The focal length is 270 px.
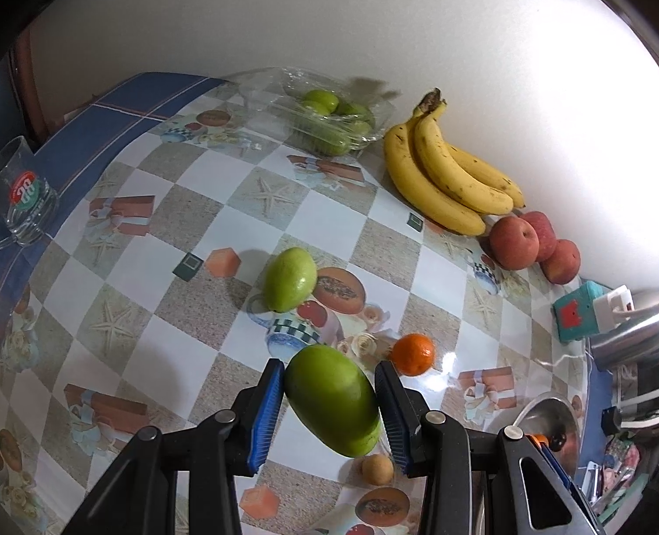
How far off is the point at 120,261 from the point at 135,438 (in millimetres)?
207

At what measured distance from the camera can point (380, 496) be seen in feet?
0.527

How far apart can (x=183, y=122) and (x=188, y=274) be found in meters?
0.245

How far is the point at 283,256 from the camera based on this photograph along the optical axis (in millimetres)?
204

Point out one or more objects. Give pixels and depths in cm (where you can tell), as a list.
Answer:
- small brown fruit [377, 468]: 15.6 cm
- green mango [333, 398]: 9.5 cm
- small orange [413, 353]: 19.5 cm
- glass mug [18, 197]

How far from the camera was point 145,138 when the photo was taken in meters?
0.262

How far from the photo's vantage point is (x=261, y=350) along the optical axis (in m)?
0.199

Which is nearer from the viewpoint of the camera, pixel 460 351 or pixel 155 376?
pixel 155 376

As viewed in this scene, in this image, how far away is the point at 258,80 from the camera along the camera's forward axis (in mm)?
305

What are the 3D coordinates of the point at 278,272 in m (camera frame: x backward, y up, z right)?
(-0.197, -0.004, -0.037)

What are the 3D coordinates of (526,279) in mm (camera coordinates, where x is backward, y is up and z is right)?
(-327, -9, 298)

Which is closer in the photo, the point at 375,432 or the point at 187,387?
the point at 375,432

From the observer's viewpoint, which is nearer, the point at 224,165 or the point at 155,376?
the point at 155,376

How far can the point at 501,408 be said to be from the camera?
0.731ft

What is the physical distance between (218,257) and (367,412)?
0.606 feet

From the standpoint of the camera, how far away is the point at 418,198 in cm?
29.7

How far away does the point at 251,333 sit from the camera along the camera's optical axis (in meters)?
0.203
